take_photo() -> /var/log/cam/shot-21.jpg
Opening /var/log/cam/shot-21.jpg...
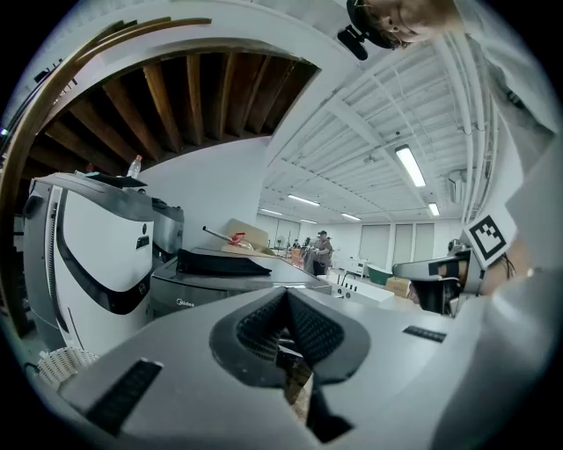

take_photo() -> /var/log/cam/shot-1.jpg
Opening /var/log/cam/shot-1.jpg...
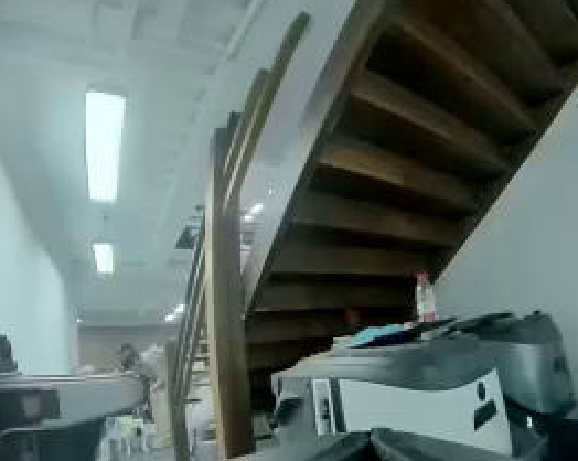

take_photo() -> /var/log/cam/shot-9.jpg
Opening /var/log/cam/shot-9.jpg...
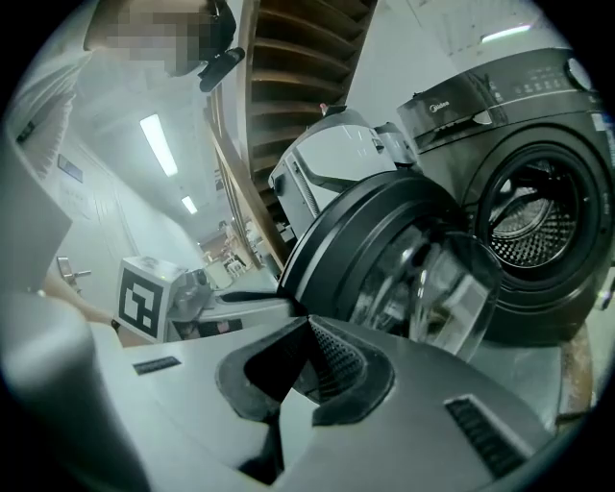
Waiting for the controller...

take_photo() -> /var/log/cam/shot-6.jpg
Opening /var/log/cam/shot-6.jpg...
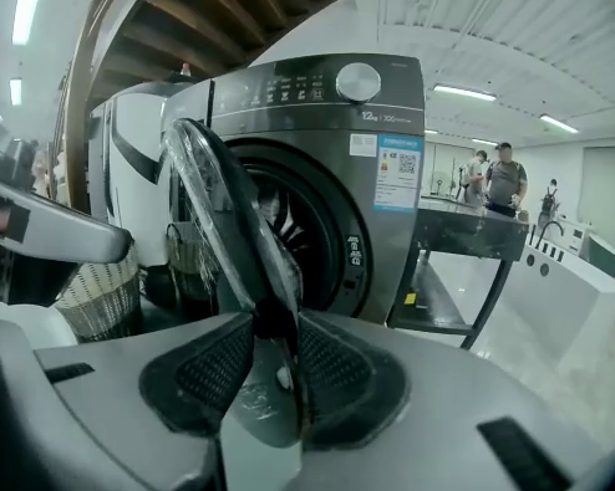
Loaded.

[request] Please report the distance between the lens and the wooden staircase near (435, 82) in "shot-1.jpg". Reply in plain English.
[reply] Maybe 123 cm.
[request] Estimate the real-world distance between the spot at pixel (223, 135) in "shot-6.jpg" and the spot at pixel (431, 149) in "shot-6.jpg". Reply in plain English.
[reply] Estimated: 634 cm.
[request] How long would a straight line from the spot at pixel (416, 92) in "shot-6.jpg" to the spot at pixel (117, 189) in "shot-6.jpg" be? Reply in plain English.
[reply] approx 102 cm
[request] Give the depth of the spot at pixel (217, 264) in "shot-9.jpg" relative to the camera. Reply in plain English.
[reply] It's roughly 320 cm from the lens.
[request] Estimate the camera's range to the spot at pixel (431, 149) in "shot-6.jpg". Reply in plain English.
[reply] Depth: 470 cm.
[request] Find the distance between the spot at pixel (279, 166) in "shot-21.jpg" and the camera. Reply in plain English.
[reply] 281 cm or so.
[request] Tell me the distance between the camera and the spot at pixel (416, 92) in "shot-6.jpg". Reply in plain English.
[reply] 21 cm.
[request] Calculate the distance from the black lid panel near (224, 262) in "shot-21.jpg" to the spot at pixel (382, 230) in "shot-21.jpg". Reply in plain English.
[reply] Roughly 600 cm.
